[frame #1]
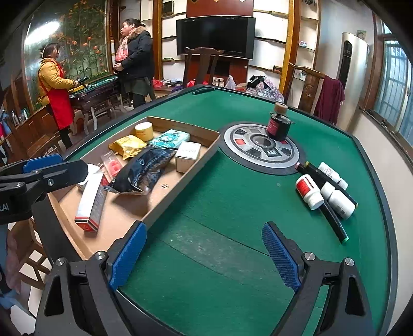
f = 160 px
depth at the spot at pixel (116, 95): 144.7 cm
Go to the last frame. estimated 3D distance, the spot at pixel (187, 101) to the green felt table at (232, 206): 47.5 cm
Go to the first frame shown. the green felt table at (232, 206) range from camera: 23.1 cm
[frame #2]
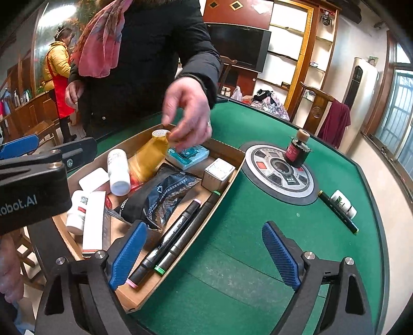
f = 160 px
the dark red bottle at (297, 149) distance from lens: 33.4 cm
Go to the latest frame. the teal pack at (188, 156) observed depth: 28.4 cm
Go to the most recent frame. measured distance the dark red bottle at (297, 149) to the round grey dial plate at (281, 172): 7.5 cm
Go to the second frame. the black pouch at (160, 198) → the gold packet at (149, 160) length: 8.2 cm
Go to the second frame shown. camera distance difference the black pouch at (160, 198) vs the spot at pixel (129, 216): 3.0 cm
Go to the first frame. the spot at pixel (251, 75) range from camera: 187.7 cm
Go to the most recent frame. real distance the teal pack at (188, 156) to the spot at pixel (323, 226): 29.9 cm
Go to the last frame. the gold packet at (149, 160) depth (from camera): 24.6 cm
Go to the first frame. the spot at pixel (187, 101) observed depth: 55.3 cm
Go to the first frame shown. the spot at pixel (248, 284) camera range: 15.1 cm
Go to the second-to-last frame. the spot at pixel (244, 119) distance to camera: 45.5 cm
